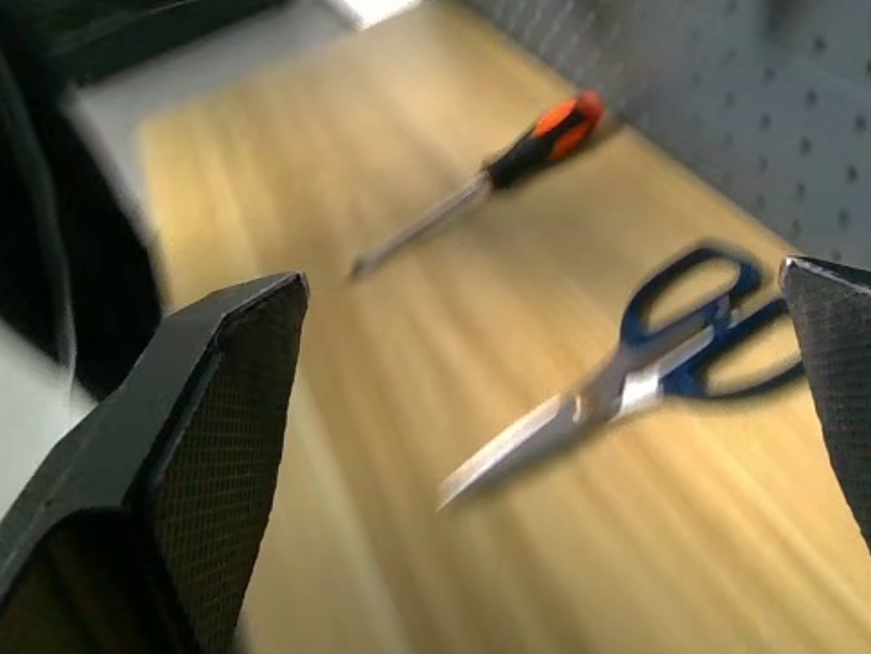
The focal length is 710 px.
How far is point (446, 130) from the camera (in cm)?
49.2
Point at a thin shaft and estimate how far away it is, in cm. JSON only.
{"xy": [478, 187], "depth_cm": 43.5}
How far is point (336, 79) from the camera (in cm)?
58.9
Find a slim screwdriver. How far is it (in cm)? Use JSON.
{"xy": [561, 130], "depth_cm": 43.5}
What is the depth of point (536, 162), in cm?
43.2
